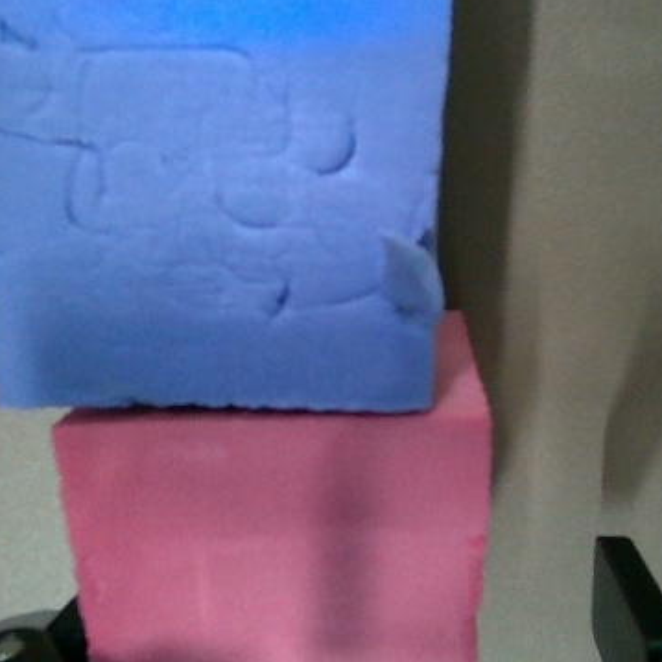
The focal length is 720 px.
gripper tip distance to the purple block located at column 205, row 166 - 11.1 centimetres
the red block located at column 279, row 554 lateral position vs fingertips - Left 1.0 centimetres
